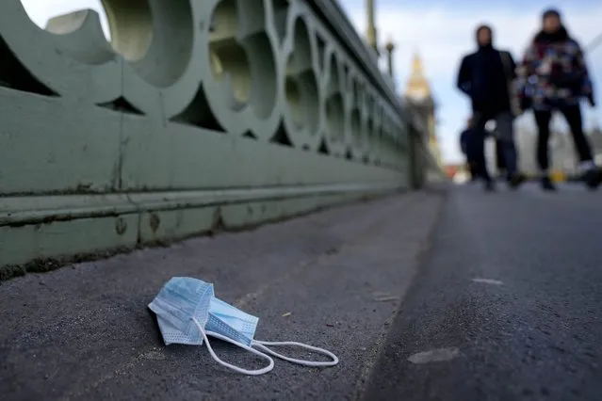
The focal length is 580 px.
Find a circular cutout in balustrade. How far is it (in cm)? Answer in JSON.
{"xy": [302, 82], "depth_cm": 240.7}
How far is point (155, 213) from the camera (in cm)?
156.7
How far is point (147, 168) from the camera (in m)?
1.567
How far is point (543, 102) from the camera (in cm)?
341.2
